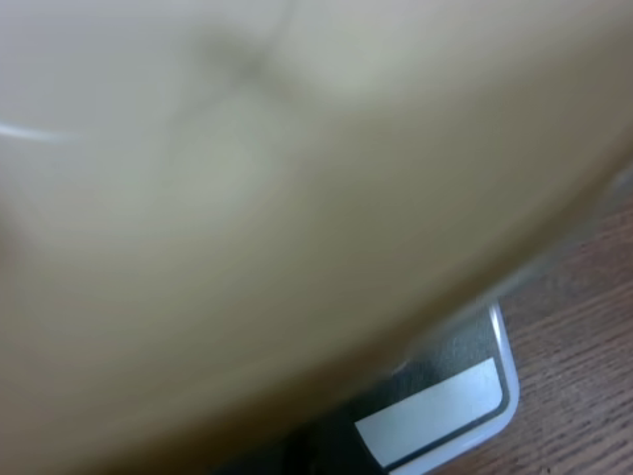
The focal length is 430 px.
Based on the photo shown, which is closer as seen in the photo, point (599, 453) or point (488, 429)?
point (488, 429)

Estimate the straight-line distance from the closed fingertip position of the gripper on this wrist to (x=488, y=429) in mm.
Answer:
60

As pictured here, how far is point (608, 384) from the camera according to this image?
0.490ft

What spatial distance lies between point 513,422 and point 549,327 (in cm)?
3.4

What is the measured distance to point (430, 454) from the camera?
0.115m

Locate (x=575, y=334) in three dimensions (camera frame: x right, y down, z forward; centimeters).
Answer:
(8.9, 3.3, 14.8)

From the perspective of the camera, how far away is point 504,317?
0.141 metres

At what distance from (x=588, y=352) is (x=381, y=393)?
0.086 meters

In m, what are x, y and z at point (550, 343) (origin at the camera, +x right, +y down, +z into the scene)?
(0.079, 0.036, 0.145)

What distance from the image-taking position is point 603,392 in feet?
0.488

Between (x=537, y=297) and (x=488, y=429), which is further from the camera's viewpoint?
(x=537, y=297)

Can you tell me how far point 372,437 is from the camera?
110 mm

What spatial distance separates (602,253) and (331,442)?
0.452 ft

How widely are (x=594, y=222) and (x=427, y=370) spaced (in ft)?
0.297

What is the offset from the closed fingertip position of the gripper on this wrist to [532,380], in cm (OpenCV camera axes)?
(7.4, 1.3, 4.7)

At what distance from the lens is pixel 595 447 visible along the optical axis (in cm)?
14.6

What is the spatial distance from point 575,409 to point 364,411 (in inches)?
3.33

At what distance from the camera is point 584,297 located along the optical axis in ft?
0.493

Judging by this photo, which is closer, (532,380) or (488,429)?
(488,429)

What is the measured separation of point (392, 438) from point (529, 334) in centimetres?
6.4

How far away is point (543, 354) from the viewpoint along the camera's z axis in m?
0.144

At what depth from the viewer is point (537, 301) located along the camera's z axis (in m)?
0.145

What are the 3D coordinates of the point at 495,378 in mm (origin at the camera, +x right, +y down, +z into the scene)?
(50, 39, 120)
